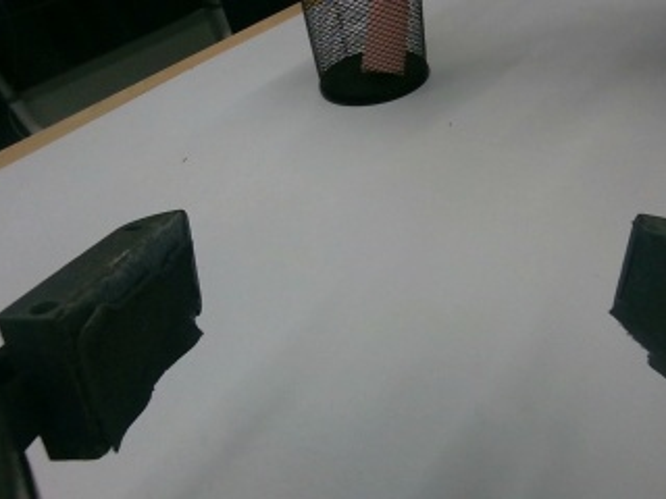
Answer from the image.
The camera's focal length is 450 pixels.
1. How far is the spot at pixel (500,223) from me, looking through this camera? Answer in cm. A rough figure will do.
20
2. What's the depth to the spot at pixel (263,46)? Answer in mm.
457
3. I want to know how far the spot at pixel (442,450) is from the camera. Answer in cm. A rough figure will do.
14
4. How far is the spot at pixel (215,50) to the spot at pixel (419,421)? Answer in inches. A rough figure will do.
18
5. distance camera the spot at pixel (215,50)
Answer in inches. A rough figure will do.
19
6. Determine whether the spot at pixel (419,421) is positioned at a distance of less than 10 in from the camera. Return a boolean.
True
